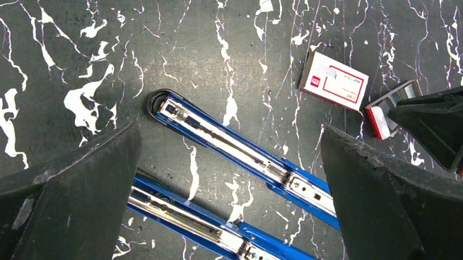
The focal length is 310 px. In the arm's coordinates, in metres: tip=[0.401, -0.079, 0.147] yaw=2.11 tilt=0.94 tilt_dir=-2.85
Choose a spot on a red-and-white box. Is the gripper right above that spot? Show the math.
Red-and-white box: pixel (333, 81)
Where the gripper would land: (190, 118)
Error right in the image ~ 0.146 m
Error up in the image ~ 0.033 m
Image right, in the arm's axes = (cos(yaw), sin(yaw)) = (cos(2.11), sin(2.11)) = (-0.513, 0.858)
Image up, in the arm's axes = (-sin(yaw), cos(yaw)) = (-0.858, -0.513)
Move = error right * image right + error up * image up = 0.146 * (-0.513, 0.858) + 0.033 * (-0.858, -0.513) = (-0.103, 0.108) m
Goal = tip + move = (0.401, -0.079) + (-0.103, 0.108) = (0.298, 0.029) m
Distance to move = sqrt((-0.103)**2 + 0.108**2) = 0.149 m
Lined up (within 0.02 m)? 0.149 >= 0.02, so no
